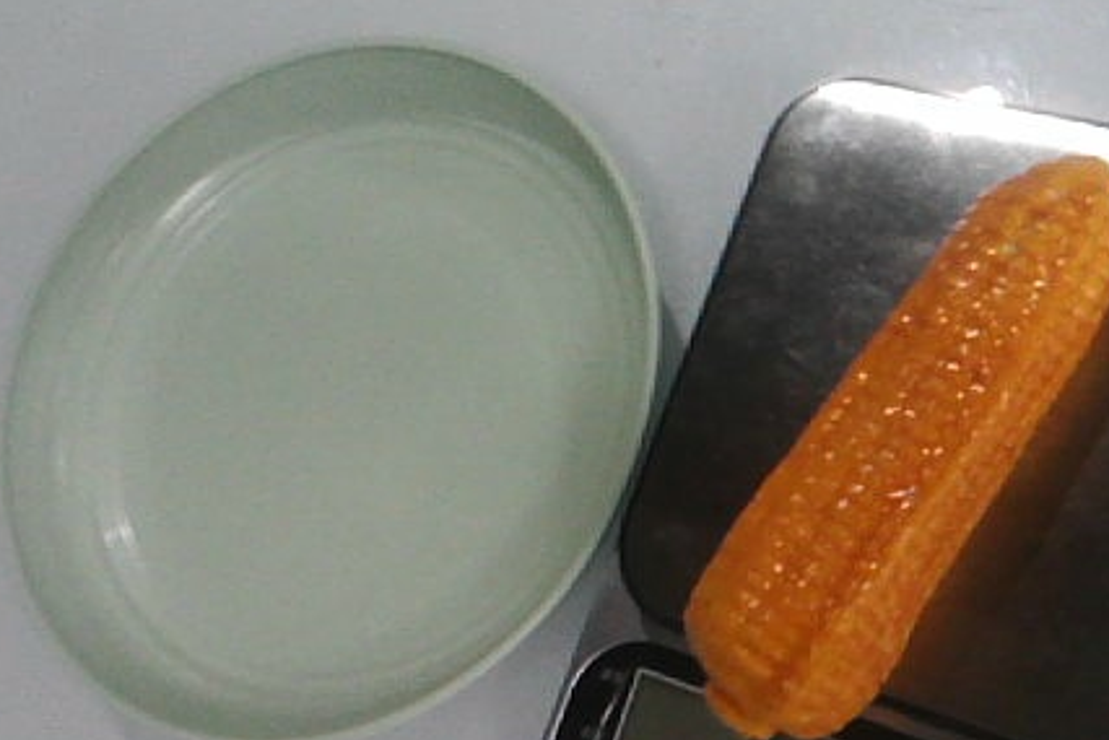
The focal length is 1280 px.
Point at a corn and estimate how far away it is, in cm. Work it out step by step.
Pixel: (819, 580)
Edge pixels: (733, 724), (1087, 159)
Size in the image = sqrt((1087 - 733)**2 + (724 - 159)**2) = 667 px
Physical size ~ 13.6 cm
Distance from the camera = focal length * physical size / size in the image = 1280 * 13.6 / 667 = 26.1 cm
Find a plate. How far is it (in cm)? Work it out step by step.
Pixel: (336, 370)
Edge pixels: (245, 737), (417, 47)
Size in the image = sqrt((417 - 245)**2 + (737 - 47)**2) = 711 px
Physical size ~ 19.4 cm
Distance from the camera = focal length * physical size / size in the image = 1280 * 19.4 / 711 = 34.9 cm
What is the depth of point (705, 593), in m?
0.256
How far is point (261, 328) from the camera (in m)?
0.379
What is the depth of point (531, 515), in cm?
34.0
